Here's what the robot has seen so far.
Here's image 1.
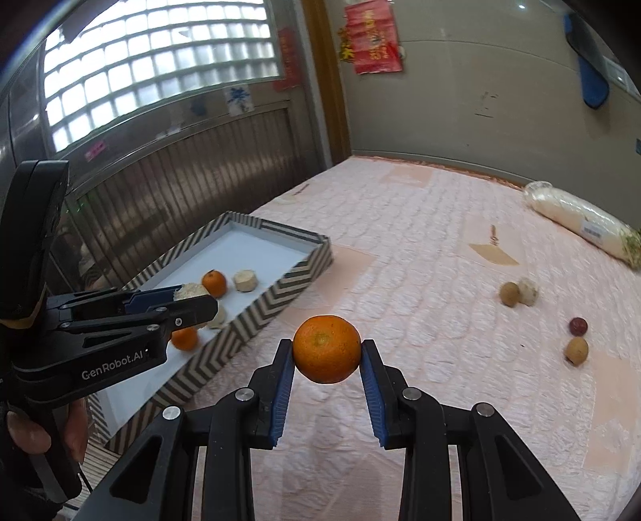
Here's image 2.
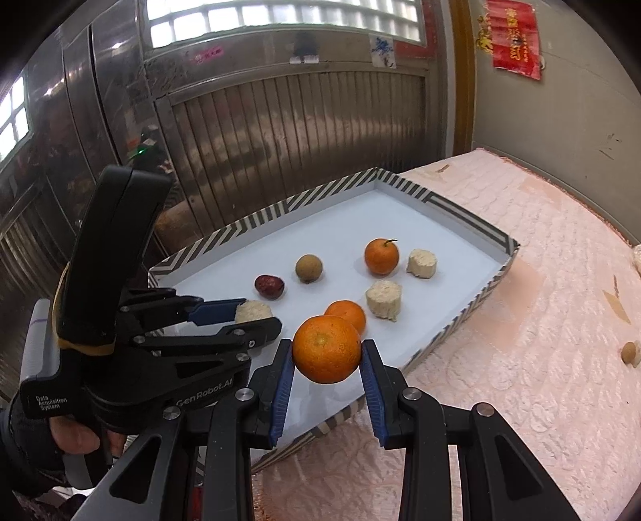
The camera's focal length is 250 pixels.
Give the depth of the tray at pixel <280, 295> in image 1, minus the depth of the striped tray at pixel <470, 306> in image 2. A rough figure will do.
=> 4 inches
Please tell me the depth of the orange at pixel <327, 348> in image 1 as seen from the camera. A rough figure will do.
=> 4 inches
